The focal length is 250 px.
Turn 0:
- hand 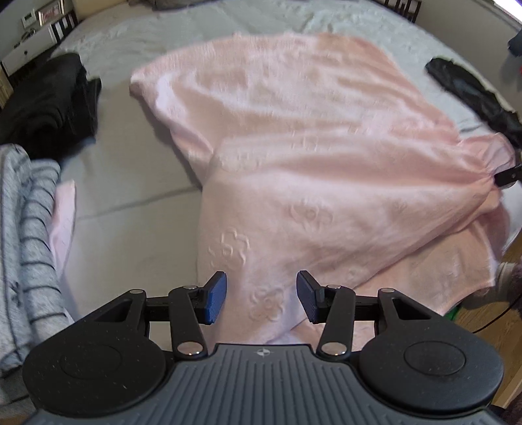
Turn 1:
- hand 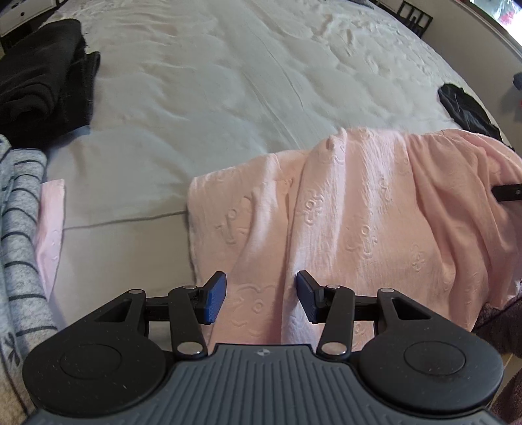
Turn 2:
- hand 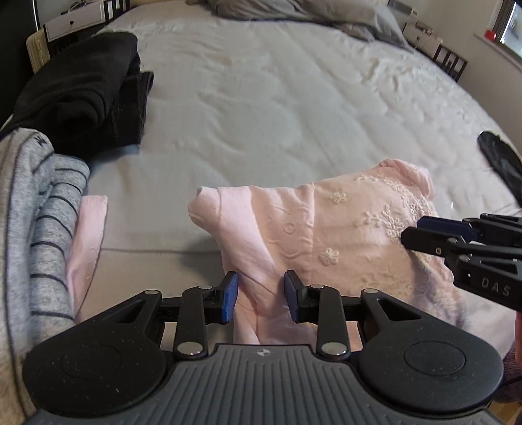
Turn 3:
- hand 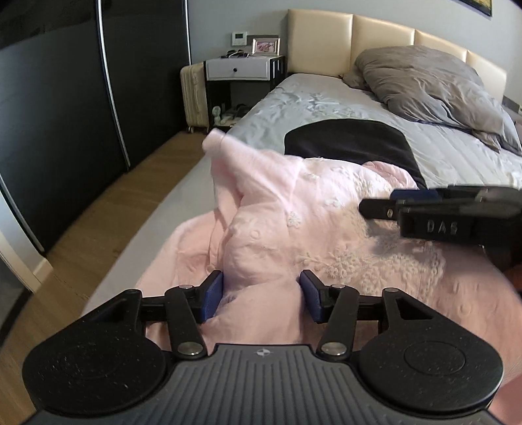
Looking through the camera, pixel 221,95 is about 180.2 cm away.
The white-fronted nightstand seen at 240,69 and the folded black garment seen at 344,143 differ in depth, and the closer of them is the folded black garment.
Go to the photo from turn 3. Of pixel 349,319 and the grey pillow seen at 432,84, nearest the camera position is pixel 349,319.
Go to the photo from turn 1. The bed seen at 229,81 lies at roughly 32.2 cm from the camera.
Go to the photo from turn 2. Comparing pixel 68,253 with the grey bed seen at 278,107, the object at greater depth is the grey bed seen at 278,107.
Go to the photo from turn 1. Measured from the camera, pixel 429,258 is 14.7 cm away.
